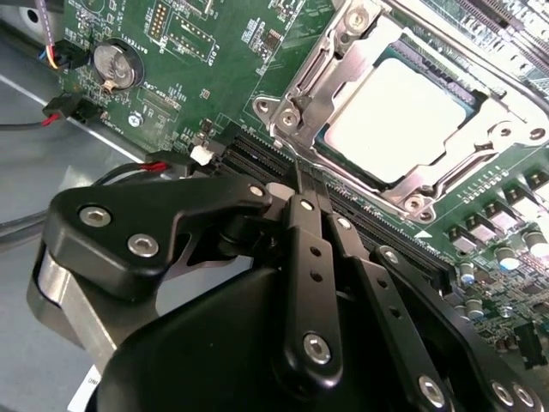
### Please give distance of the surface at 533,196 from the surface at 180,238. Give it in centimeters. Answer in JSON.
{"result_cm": 14.3}

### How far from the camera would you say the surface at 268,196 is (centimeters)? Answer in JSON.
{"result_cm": 11.8}

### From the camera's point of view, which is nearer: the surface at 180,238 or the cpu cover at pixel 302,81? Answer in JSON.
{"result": "surface at 180,238"}

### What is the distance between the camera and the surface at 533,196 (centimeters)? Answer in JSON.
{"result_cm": 14.1}

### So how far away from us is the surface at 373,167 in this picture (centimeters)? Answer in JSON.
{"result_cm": 14.7}

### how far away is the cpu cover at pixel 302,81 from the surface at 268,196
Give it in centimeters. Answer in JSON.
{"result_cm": 5.0}

